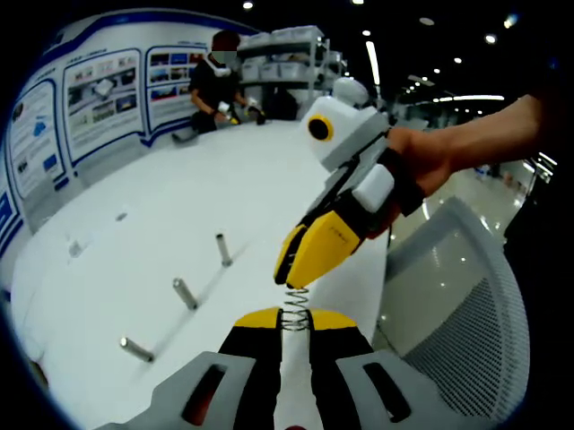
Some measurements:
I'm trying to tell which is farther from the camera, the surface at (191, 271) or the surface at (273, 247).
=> The surface at (273, 247)
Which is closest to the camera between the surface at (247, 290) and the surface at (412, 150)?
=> The surface at (412, 150)
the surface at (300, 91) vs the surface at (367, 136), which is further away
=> The surface at (300, 91)
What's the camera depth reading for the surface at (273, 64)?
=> 188.4 centimetres
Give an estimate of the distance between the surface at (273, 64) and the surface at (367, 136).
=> 264.9 centimetres
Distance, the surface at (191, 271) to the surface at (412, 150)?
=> 33.2 centimetres
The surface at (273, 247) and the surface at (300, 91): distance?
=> 275.2 centimetres
